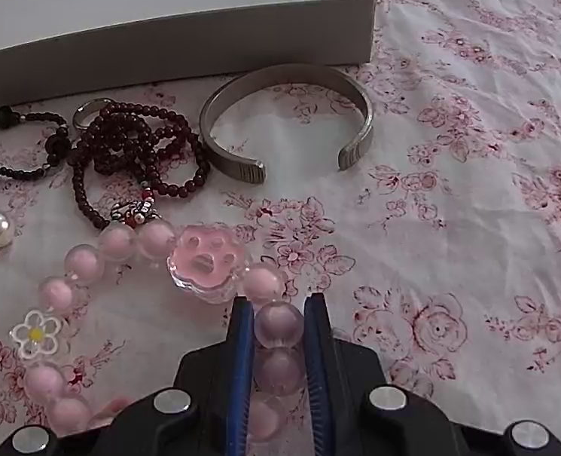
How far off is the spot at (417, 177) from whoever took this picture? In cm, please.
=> Its depth is about 16.3 centimetres.
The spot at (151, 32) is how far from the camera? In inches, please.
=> That's 7.1 inches.
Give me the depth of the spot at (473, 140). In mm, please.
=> Roughly 171 millimetres from the viewpoint.
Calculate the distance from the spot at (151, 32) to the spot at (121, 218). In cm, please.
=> My estimate is 8.4 centimetres.
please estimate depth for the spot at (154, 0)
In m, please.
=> Depth: 0.262 metres.
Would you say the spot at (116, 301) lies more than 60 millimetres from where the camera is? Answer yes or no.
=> Yes.
